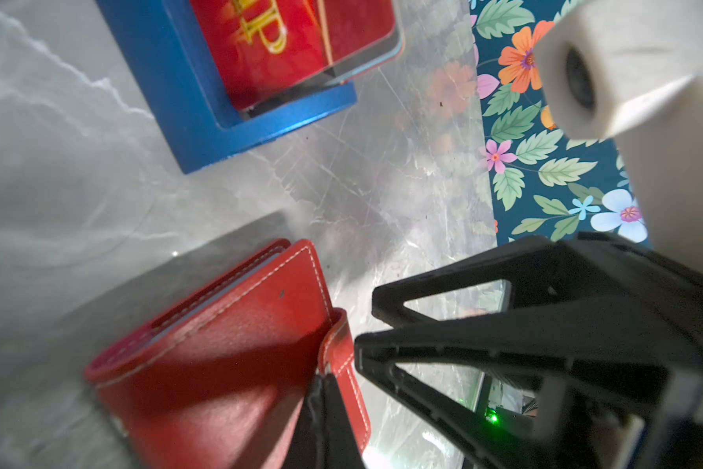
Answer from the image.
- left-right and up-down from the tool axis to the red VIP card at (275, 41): left by 1.5 cm / up by 10.0 cm
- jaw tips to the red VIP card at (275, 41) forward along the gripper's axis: 2.5 cm
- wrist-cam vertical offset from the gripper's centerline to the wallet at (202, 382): up by 2.1 cm
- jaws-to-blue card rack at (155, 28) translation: left by 4.5 cm / up by 10.2 cm / forward by 2.0 cm
